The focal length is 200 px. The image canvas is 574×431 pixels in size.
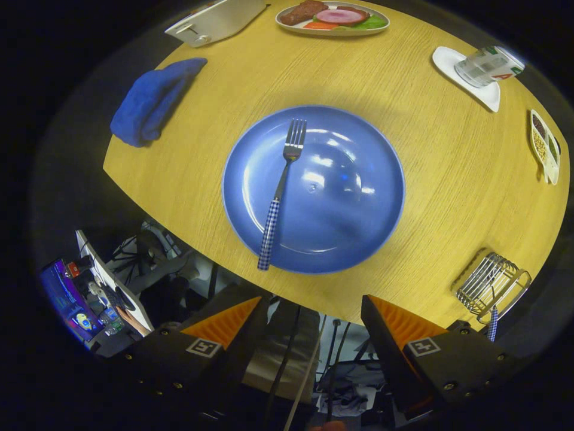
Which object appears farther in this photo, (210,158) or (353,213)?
(210,158)

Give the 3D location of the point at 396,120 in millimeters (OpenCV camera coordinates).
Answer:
(127, -137, 186)

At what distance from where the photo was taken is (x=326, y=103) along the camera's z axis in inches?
7.98

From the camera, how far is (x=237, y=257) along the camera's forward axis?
27.0 cm

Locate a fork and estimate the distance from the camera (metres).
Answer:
(280, 191), 0.216 metres

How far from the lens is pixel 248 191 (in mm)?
235

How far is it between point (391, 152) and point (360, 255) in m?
0.137

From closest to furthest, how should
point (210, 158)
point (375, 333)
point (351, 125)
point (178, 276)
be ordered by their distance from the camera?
point (375, 333), point (351, 125), point (210, 158), point (178, 276)

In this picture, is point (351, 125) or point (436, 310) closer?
point (351, 125)

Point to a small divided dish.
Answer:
(545,146)

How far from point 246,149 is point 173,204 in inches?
6.56

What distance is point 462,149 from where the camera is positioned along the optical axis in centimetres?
16.8

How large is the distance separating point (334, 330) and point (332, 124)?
4.341 ft

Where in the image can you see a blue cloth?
[155, 101]

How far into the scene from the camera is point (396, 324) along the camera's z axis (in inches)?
3.36

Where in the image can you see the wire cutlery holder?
(491,284)

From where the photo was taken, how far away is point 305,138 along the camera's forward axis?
210 mm

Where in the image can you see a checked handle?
(492, 323)

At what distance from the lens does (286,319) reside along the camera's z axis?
0.470 m

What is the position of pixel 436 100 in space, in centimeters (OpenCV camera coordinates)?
(19.0, -18.6, 16.1)

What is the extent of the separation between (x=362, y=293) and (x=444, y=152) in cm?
25.1

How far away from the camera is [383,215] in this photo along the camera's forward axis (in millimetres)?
201

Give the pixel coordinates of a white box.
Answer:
(216,20)
